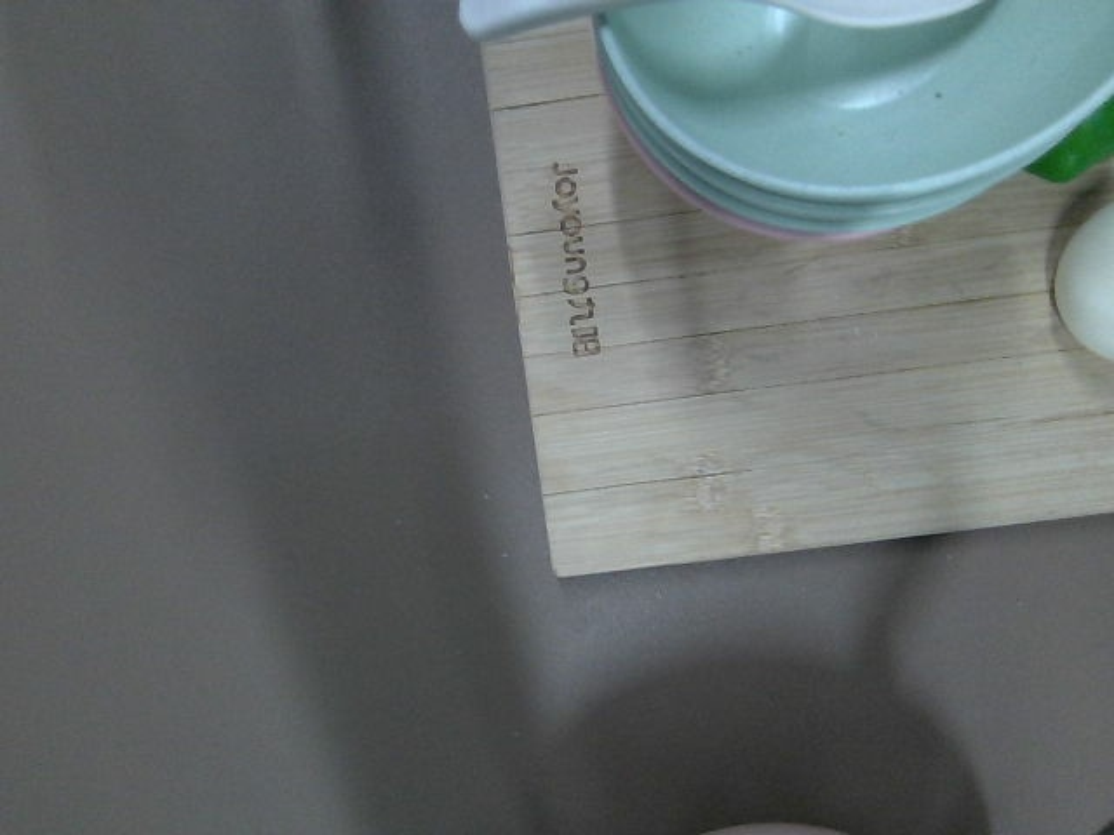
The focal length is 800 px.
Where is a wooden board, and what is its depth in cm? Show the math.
Pixel: (778, 395)
Edge pixels: (517, 306), (1063, 241)
Apparent size = √((1063 − 517)² + (306 − 241)²) = 550 px
True size ≈ 19.9 cm
Distance = focal length × true size / apparent size = 800 × 19.9 / 550 = 28.9 cm
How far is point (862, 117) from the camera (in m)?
0.23
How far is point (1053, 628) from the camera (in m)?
0.32
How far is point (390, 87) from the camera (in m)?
0.31
